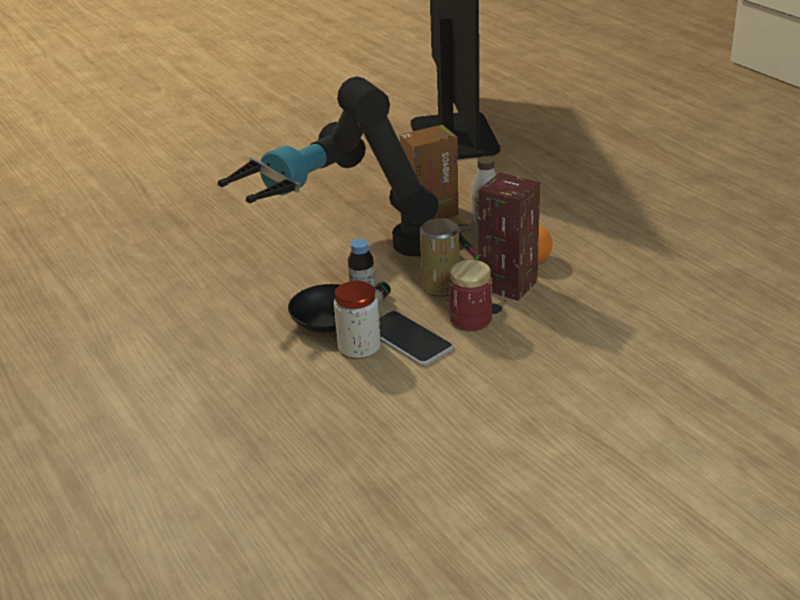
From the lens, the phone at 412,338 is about 1.77 meters away.
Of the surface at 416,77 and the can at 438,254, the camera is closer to the can at 438,254.
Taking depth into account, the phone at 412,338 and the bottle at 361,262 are 0.17 meters apart.
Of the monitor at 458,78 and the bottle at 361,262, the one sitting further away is the monitor.
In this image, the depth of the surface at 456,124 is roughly 2.44 meters.
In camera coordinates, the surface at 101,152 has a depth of 2.43 meters.
